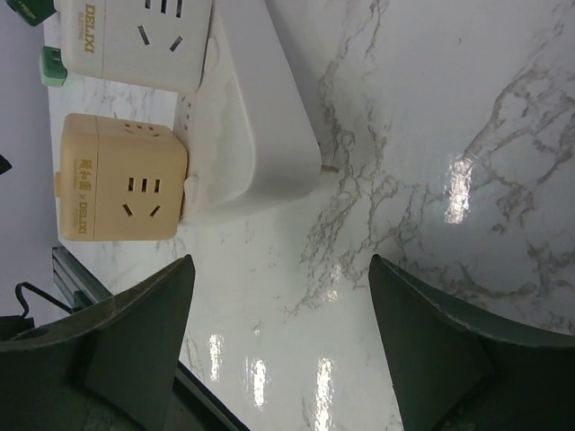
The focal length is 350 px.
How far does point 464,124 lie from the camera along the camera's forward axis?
12.2 centimetres

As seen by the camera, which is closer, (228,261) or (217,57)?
(217,57)

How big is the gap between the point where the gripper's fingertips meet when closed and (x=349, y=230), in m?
0.037

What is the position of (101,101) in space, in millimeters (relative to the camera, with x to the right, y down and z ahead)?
(-213, -132, 403)

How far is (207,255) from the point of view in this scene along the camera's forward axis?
258 millimetres

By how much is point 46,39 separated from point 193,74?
59.7cm

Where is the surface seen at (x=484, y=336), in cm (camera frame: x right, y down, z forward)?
(3.9, 2.3, 6.7)

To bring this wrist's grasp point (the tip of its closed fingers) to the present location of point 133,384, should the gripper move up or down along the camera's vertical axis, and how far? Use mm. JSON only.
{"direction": "down", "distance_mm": 23}

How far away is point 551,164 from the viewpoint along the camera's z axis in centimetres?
10.5

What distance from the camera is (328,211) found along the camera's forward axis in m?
0.171

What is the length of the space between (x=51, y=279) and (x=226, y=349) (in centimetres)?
64.7

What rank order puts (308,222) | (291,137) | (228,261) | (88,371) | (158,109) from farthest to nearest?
(158,109) > (228,261) > (308,222) > (291,137) > (88,371)

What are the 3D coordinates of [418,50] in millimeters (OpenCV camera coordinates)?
(50, -63, 131)

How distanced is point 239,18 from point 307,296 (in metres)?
0.140

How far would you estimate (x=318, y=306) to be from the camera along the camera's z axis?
181 mm

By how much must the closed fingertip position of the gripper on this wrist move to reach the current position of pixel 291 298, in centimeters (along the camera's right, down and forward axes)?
(0.5, 2.5, 4.6)

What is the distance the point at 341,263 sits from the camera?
6.58 inches

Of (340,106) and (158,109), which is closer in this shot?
(340,106)

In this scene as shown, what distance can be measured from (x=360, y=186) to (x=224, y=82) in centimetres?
7.4

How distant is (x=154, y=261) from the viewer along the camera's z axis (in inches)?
12.98

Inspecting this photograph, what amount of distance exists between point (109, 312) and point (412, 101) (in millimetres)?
125

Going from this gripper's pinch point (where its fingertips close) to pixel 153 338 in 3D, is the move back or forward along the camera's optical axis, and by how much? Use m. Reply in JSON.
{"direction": "back", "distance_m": 0.046}

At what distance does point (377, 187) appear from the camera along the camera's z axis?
0.490ft

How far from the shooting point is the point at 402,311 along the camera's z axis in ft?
0.358

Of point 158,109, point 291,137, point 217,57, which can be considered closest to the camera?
point 291,137

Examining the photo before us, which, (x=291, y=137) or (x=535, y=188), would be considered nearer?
(x=535, y=188)

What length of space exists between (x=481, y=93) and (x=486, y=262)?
0.057m
